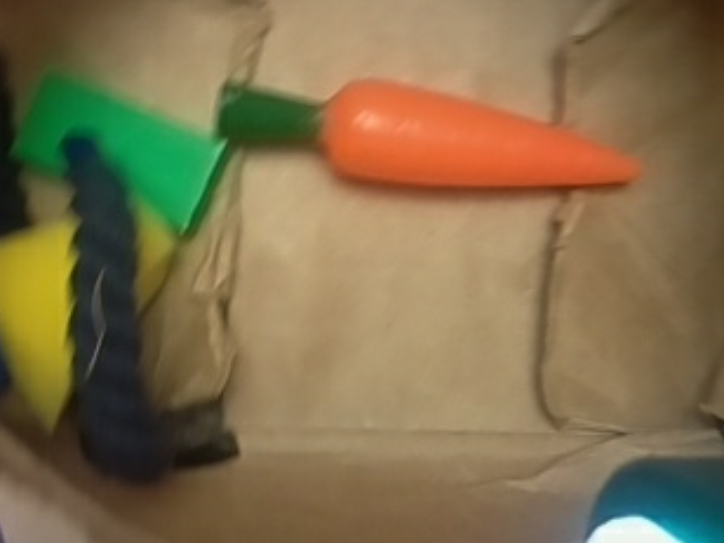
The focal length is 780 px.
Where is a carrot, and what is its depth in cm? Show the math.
Pixel: (384, 132)
Endpoints: (219, 111), (637, 163)
Apparent size = sqrt((637 - 219)**2 + (163 - 111)**2) = 421 px
Physical size ~ 12.7 cm
Depth = focal length * physical size / apparent size = 780 * 12.7 / 421 = 23.5 cm
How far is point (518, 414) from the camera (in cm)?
24.2
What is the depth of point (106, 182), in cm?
19.9
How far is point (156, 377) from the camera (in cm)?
23.0
